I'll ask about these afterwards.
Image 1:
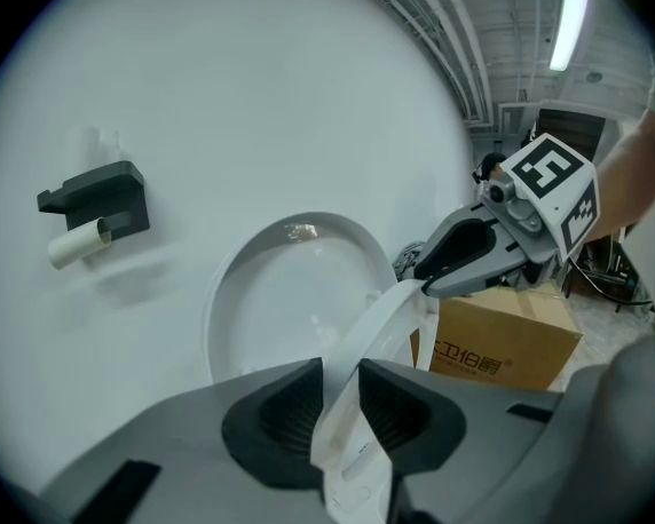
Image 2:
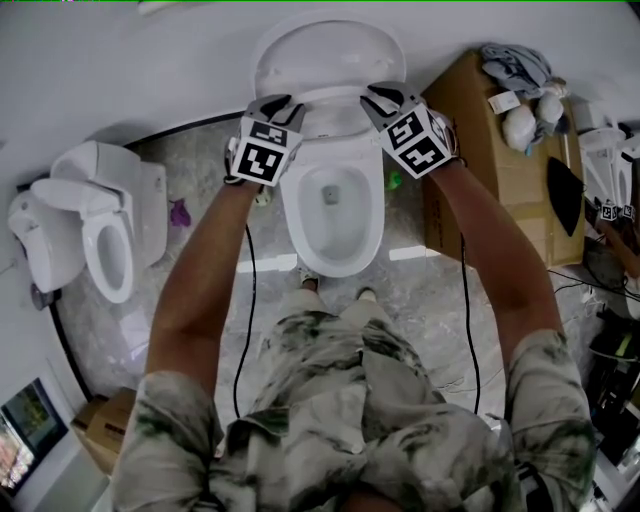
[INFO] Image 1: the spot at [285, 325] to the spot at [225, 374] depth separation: 0.073m
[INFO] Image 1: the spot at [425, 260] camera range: 0.181m
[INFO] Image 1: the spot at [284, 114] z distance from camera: 0.380m
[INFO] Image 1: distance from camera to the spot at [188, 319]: 0.313m
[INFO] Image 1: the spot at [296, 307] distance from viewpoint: 0.243m
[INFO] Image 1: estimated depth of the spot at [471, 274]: 0.136m
